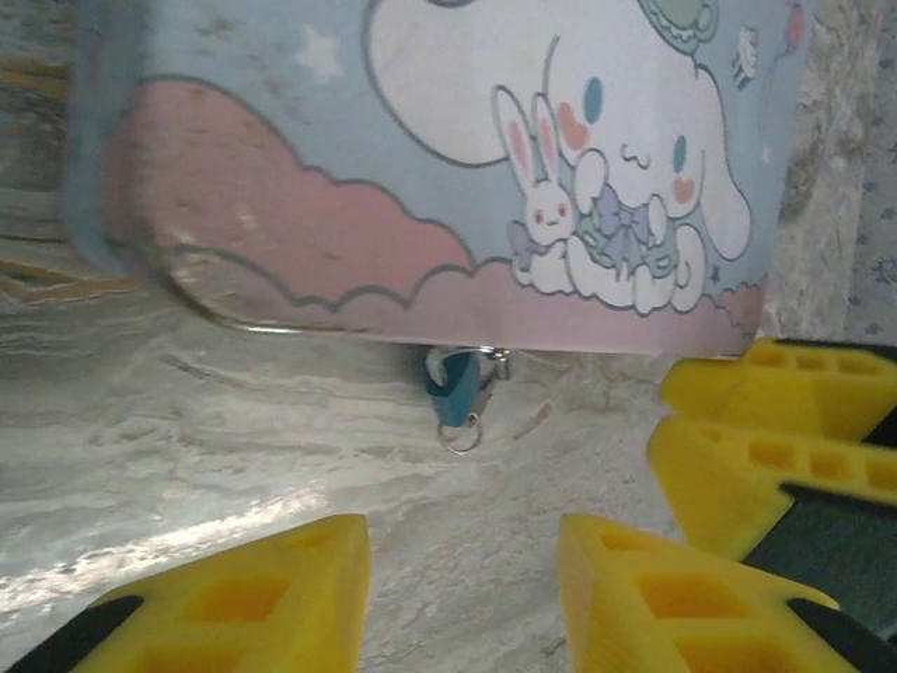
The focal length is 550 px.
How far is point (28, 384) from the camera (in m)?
0.108
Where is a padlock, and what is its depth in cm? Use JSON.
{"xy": [452, 389], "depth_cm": 16.3}
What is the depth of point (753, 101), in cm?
13.5
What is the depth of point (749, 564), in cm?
11.7
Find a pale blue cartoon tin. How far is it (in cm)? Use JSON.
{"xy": [422, 156], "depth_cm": 7.7}
